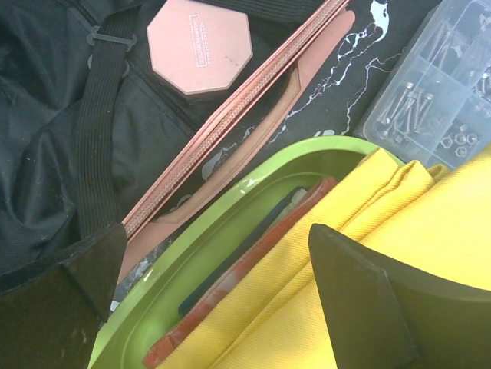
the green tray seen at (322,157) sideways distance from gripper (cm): 7 to the right
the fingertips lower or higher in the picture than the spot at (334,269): higher
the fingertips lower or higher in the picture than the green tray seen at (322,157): lower
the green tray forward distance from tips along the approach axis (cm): 7
